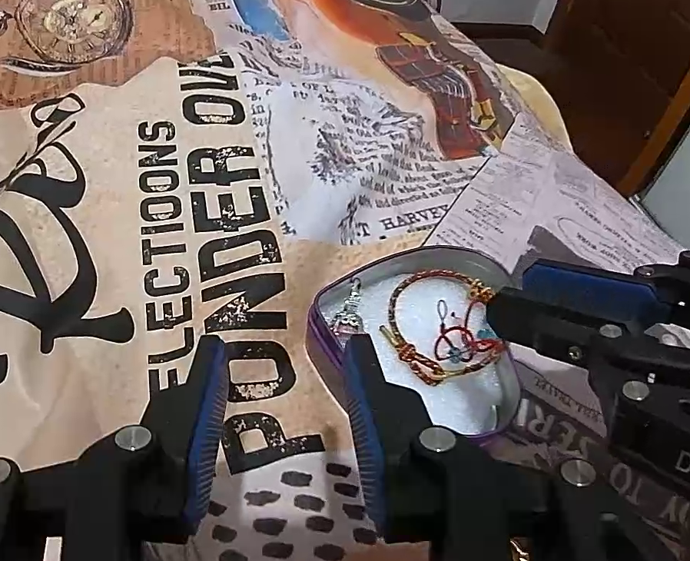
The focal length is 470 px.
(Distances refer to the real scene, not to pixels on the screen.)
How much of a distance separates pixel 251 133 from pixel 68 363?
180 millimetres

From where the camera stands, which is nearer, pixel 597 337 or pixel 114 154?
pixel 597 337

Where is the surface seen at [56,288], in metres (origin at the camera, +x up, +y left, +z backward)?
(-0.007, 0.132, -0.189)

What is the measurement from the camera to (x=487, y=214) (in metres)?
0.29

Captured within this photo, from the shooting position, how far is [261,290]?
0.714 ft

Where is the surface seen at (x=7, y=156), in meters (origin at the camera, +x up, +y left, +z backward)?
(0.090, 0.256, -0.284)

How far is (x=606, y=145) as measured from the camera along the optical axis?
5.092ft

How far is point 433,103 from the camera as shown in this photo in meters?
0.36

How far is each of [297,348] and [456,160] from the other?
0.20m

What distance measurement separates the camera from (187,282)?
0.726 ft

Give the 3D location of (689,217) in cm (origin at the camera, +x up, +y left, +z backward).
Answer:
(13.9, -95.0, -103.0)

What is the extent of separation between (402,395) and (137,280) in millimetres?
165

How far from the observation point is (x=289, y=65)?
0.43 m

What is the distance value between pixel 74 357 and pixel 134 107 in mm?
165

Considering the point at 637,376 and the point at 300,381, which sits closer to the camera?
the point at 637,376

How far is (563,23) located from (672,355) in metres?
2.19

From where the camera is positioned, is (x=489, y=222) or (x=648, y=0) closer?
(x=489, y=222)

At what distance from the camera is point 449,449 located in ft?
0.26

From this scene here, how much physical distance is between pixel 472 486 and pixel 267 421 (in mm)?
135

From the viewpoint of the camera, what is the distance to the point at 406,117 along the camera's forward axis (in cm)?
34.1

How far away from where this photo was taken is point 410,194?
0.30 m

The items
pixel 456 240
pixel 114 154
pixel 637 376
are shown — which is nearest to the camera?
pixel 637 376

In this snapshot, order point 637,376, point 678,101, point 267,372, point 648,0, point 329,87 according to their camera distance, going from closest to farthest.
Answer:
point 637,376 → point 267,372 → point 329,87 → point 678,101 → point 648,0
